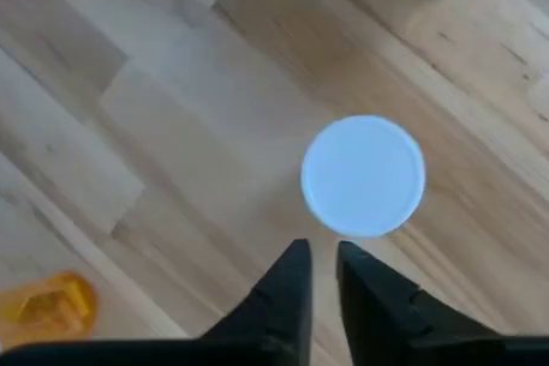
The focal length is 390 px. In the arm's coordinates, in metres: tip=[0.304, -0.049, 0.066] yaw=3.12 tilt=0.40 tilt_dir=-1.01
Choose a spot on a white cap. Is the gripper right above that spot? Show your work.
White cap: pixel (363, 175)
Going straight down, the gripper lands at: (353, 224)
Gap right in the picture ≈ 0.009 m
Gap up in the picture ≈ 0.023 m
Picture right, in the arm's axes = (cos(yaw), sin(yaw)) = (cos(3.12), sin(3.12)) = (-1.000, 0.022)
Picture up, in the arm's axes = (-sin(yaw), cos(yaw)) = (-0.022, -1.000)
Move = gap right * picture right + gap up * picture up = 0.009 * (-1.000, 0.022) + 0.023 * (-0.022, -1.000) = (-0.010, -0.023) m
New position = tip + move = (0.304, -0.049) + (-0.010, -0.023) = (0.294, -0.072) m
Distance to move = sqrt((-0.010)^2 + (-0.023)^2) = 0.025 m
Lined up (within 0.02 m)? 0.025 >= 0.02, so no
